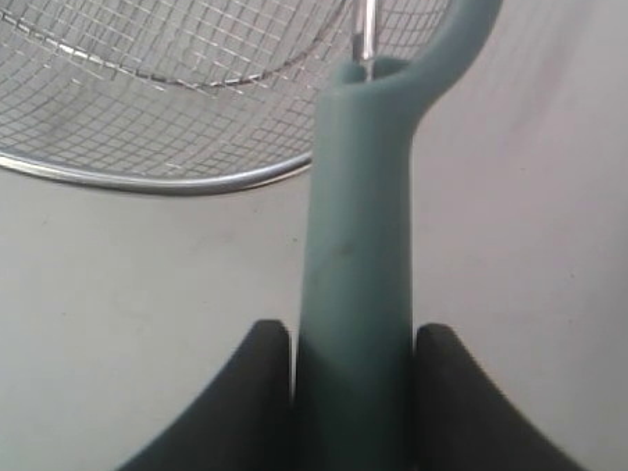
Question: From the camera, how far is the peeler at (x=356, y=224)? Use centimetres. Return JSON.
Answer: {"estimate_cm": 11.1}

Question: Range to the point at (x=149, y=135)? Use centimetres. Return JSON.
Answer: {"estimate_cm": 28.3}

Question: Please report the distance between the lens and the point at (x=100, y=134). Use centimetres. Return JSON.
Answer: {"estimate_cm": 28.6}

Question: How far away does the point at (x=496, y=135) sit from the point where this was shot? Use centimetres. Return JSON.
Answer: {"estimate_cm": 26.4}

